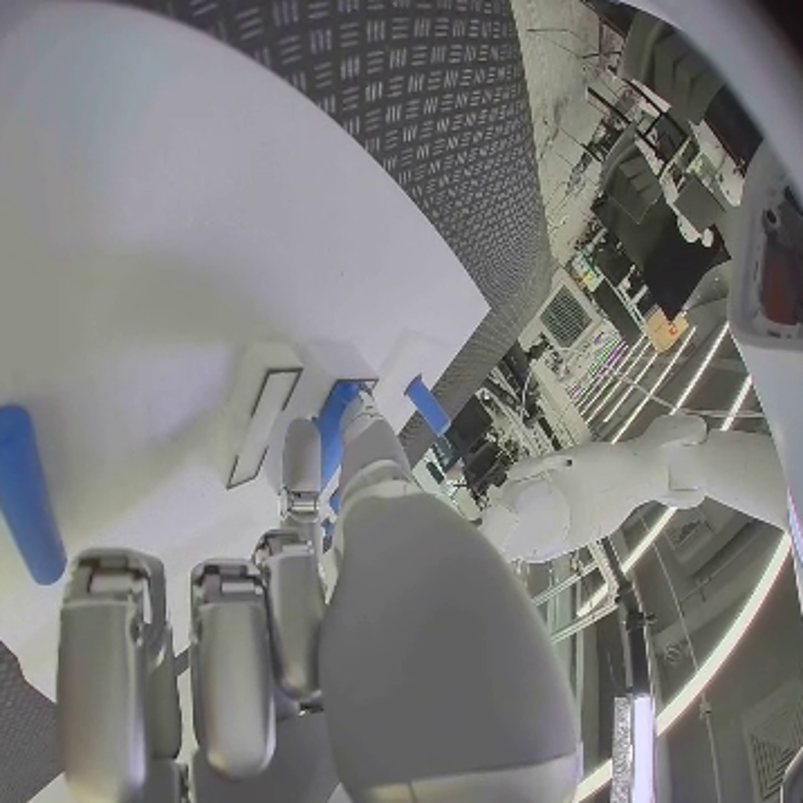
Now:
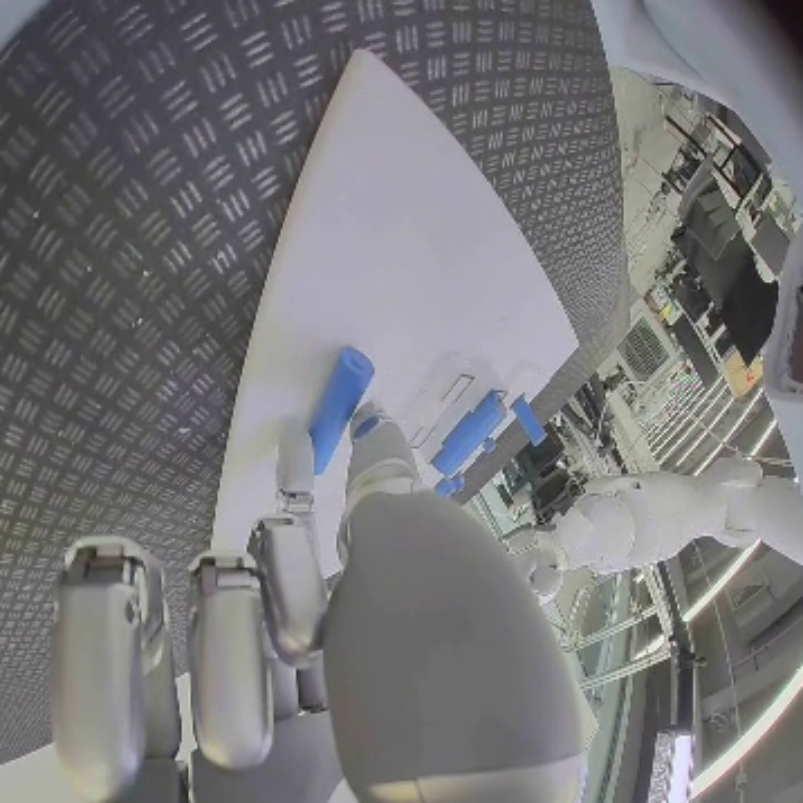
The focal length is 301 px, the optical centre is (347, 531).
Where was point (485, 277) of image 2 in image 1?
[274, 206]
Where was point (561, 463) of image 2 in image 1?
[491, 436]
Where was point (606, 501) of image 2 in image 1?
[535, 486]
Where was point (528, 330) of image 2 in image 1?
[403, 290]
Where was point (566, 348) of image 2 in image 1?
[473, 314]
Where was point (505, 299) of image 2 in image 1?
[339, 241]
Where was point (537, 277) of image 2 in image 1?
[395, 203]
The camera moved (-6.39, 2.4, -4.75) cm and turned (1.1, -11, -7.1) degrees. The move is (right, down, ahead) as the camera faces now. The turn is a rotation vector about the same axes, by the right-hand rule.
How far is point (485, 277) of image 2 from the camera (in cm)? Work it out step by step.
In image 1: (274, 206)
Lens distortion: too large to triangulate
Estimated depth ≈ 11.4 cm
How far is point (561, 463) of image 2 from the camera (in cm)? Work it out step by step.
In image 1: (491, 436)
Lens distortion: too large to triangulate
Estimated depth ≈ 155.9 cm
